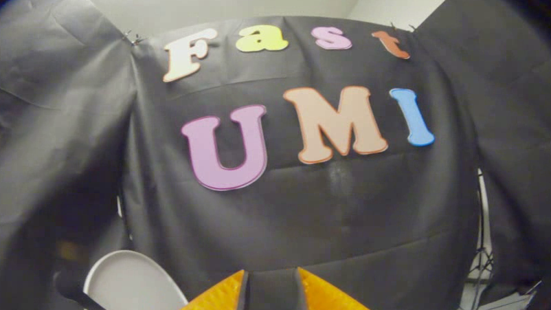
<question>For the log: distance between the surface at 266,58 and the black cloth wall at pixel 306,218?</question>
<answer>77.6 cm or so.</answer>
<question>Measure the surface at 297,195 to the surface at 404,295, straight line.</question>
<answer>That's roughly 62.4 cm.</answer>
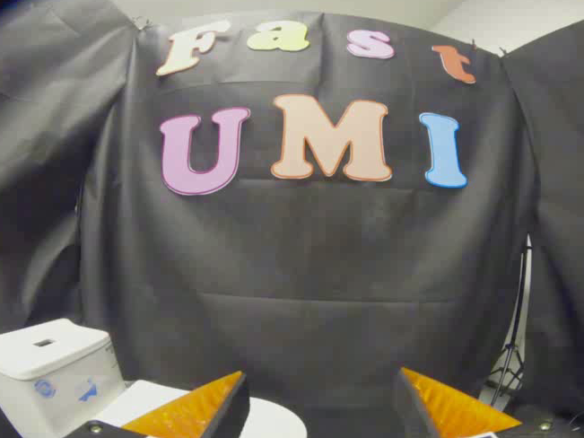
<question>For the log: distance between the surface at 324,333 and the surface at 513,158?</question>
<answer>100.2 cm or so.</answer>
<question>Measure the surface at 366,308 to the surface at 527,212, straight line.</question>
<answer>That's roughly 73.5 cm.</answer>
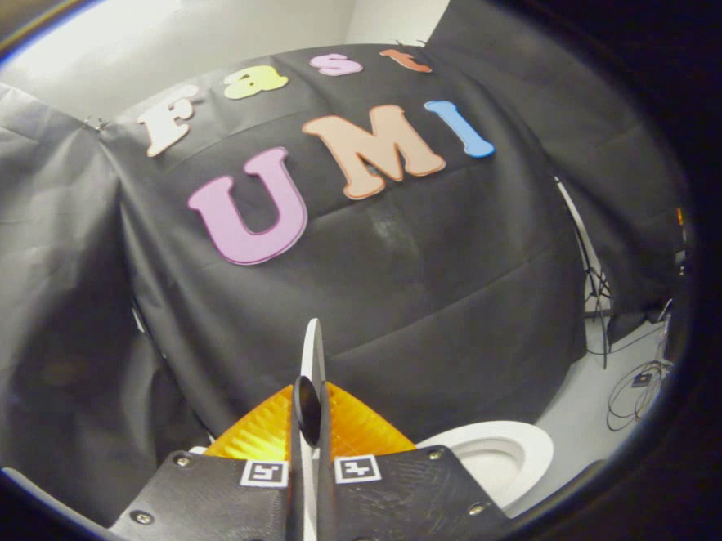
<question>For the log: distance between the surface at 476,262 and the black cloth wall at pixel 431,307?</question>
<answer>20.2 cm or so.</answer>
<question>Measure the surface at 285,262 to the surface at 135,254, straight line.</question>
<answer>That's roughly 44.2 cm.</answer>
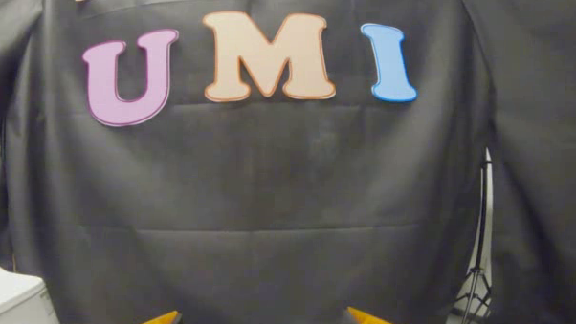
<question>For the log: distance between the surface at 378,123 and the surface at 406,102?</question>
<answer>13.4 cm or so.</answer>
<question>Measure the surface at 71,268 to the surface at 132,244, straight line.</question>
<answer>That's roughly 24.1 cm.</answer>
